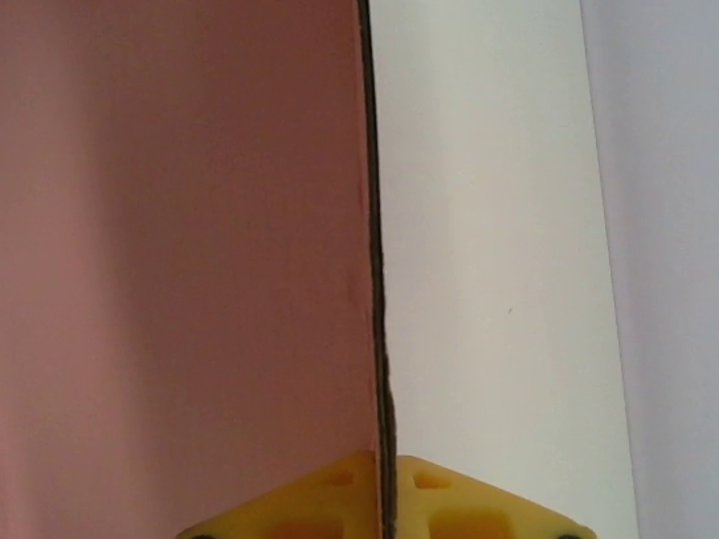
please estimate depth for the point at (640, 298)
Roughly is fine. 453mm
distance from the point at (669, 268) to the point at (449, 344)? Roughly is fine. 283mm
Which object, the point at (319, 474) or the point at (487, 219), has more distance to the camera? the point at (487, 219)
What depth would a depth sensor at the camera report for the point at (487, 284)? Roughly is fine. 299mm
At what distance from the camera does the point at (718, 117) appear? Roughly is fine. 398mm
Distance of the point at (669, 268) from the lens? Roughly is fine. 439mm
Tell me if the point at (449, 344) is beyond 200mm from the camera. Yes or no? yes
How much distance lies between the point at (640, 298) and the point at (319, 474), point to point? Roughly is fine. 453mm
